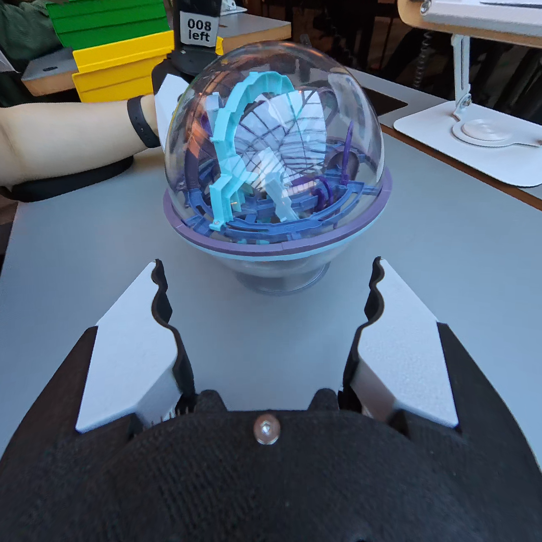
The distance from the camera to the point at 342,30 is 1926 mm.
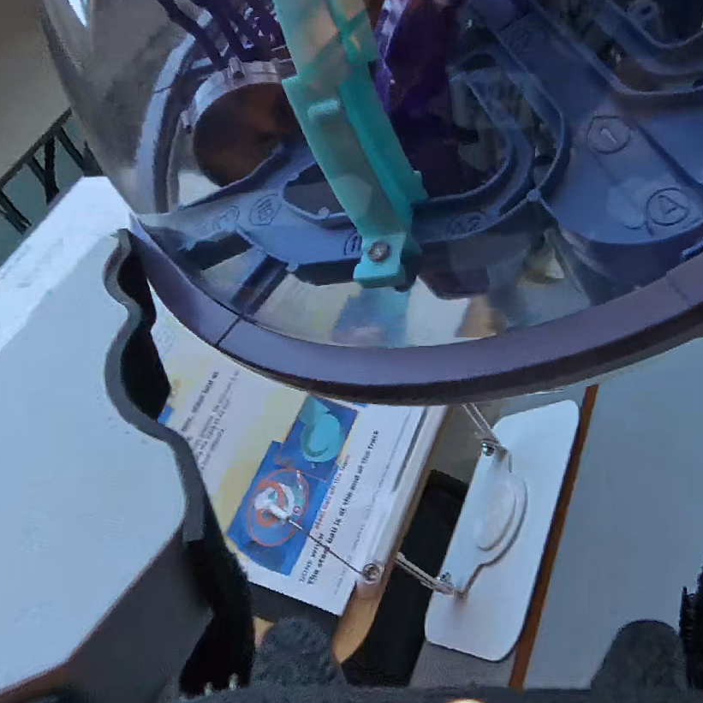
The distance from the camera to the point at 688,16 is 72 mm.
